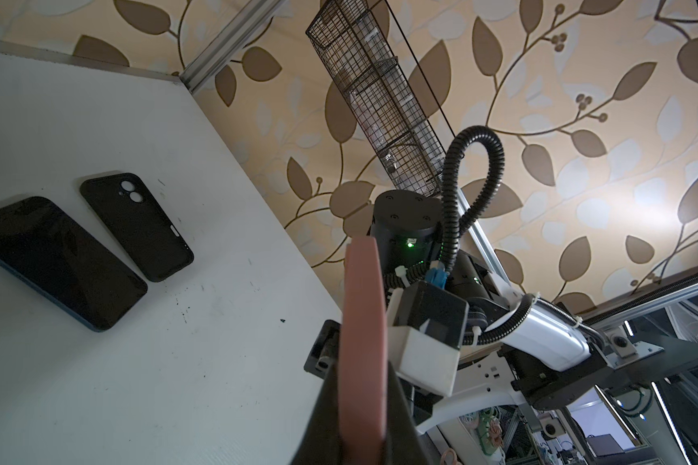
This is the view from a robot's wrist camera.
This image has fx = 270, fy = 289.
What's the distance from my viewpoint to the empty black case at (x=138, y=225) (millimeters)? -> From the viewpoint of this photo, the empty black case at (x=138, y=225) is 379 millimeters away.
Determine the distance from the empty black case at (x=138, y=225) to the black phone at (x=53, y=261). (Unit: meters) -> The vector from the empty black case at (x=138, y=225) to the black phone at (x=53, y=261) has a length of 0.10 meters.
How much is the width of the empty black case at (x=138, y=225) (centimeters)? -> The empty black case at (x=138, y=225) is approximately 8 centimeters in width.
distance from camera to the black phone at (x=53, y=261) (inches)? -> In this image, the depth of the black phone at (x=53, y=261) is roughly 11 inches.
